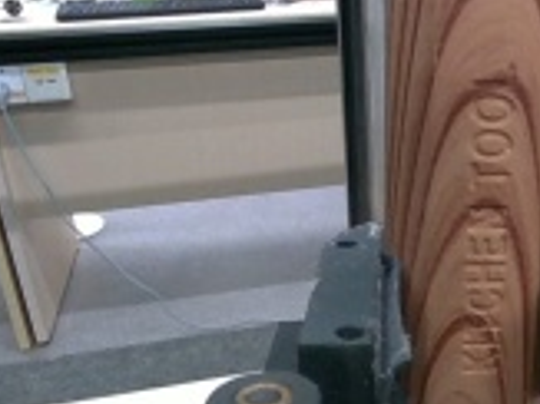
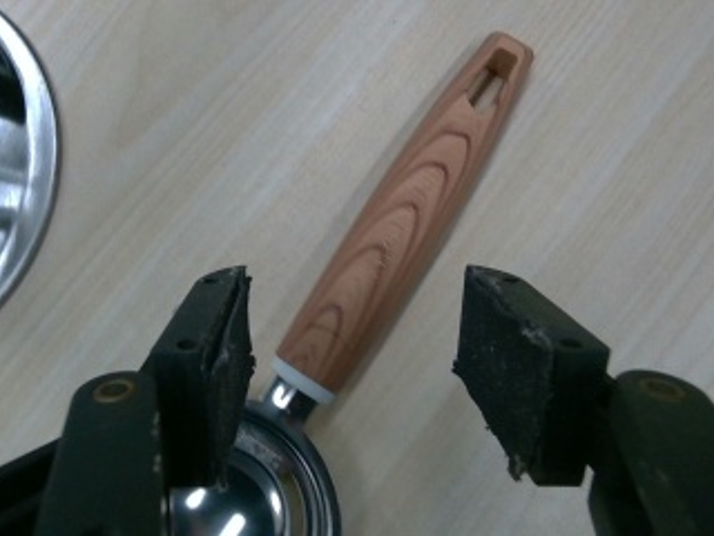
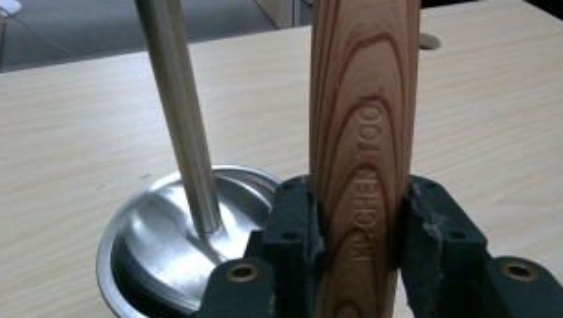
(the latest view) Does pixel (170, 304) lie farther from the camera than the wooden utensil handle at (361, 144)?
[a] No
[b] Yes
[b]
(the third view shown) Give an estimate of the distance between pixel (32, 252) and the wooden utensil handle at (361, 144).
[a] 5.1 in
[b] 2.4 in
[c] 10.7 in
[c]
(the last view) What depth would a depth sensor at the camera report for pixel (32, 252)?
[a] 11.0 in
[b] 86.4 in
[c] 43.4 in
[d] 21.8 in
[a]
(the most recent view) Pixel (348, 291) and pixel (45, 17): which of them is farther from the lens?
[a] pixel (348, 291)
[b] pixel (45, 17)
[b]
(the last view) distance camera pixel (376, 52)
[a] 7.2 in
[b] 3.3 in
[b]
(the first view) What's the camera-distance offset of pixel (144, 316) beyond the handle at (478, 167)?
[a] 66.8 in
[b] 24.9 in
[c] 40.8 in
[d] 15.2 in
[a]
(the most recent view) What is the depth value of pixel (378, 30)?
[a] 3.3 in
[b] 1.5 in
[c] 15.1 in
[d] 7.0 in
[a]
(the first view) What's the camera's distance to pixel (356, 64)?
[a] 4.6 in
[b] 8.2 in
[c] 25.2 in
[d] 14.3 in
[b]
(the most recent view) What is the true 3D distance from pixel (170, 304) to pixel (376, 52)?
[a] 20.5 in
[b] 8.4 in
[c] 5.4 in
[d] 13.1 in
[b]
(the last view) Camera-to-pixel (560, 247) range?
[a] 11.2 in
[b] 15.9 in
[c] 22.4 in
[a]
